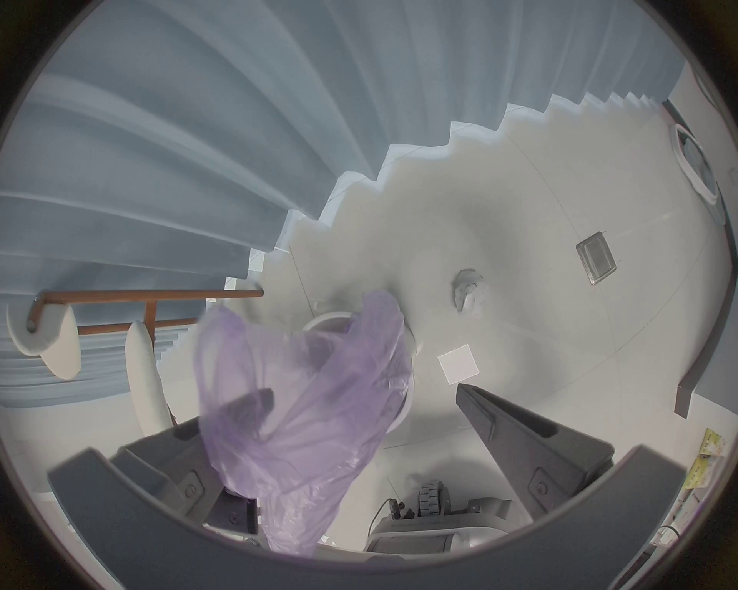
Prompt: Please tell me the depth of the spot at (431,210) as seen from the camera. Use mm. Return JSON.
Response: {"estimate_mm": 494}

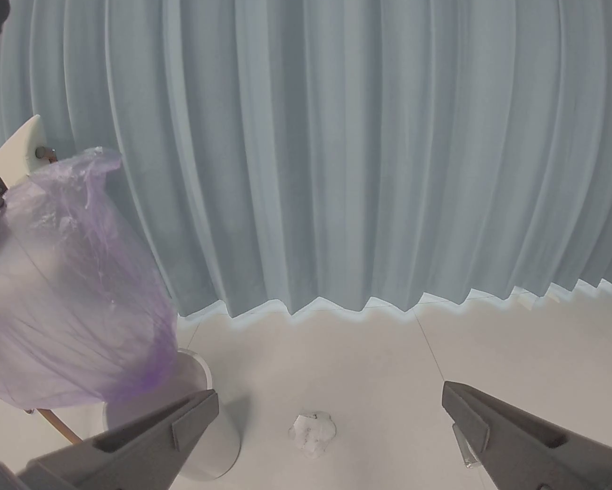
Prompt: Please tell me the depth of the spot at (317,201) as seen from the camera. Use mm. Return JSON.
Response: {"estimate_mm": 670}

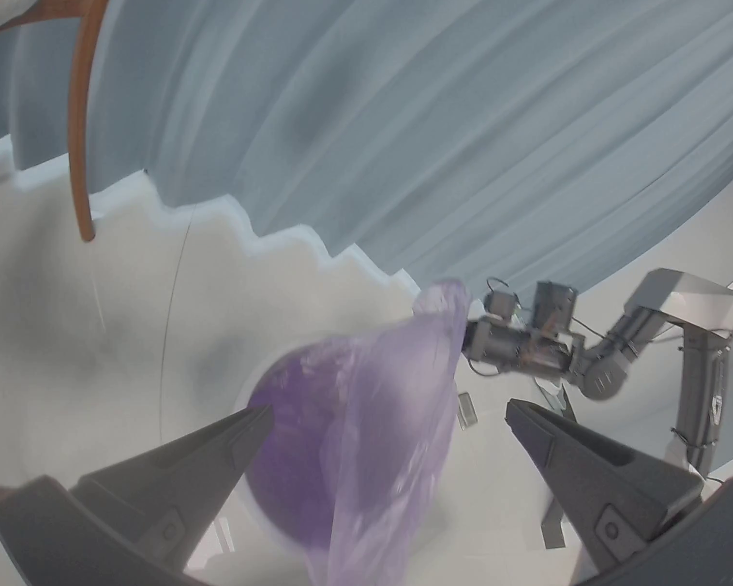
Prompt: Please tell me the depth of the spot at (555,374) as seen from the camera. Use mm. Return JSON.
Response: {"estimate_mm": 240}

